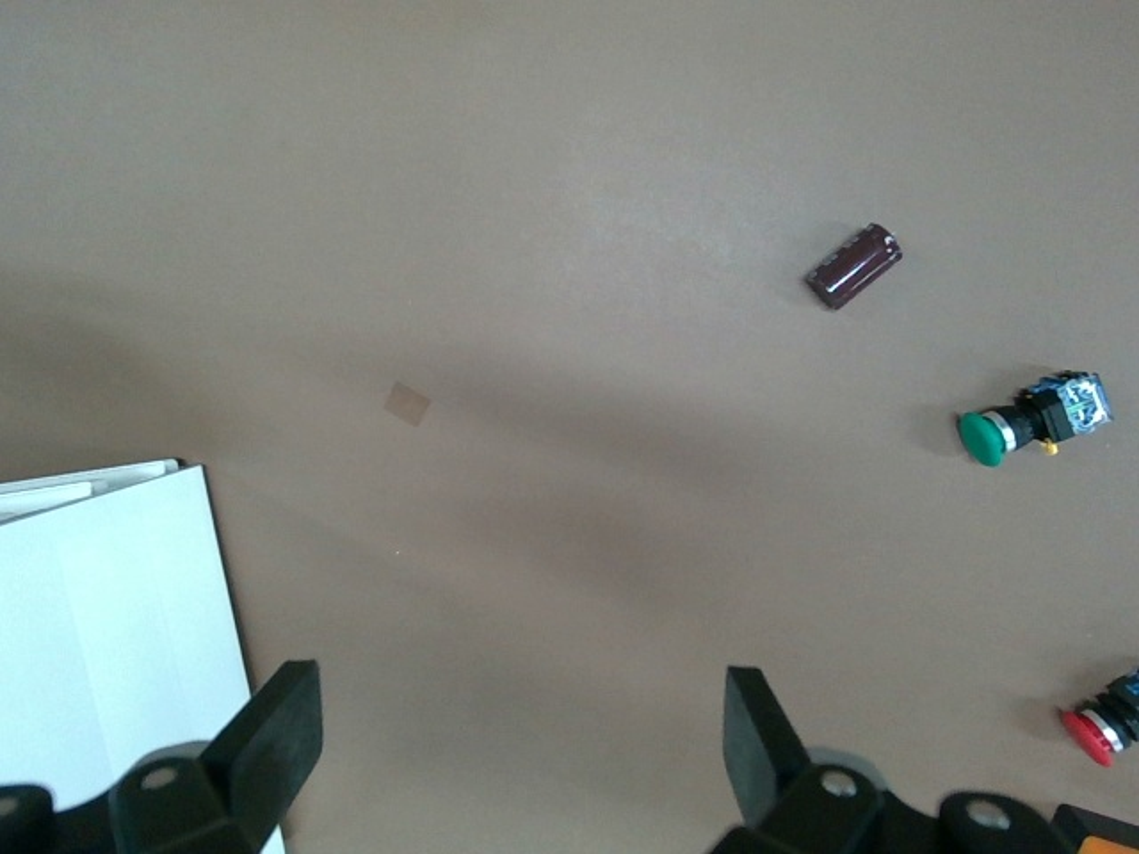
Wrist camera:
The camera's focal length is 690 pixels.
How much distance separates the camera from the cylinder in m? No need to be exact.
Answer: Approximately 0.43 meters.
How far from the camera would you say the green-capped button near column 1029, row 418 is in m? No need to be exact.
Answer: It's about 0.43 meters away.
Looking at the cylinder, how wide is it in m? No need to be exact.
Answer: Roughly 0.03 meters.
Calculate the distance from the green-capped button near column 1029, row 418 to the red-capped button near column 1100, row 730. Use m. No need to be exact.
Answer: approx 0.22 meters
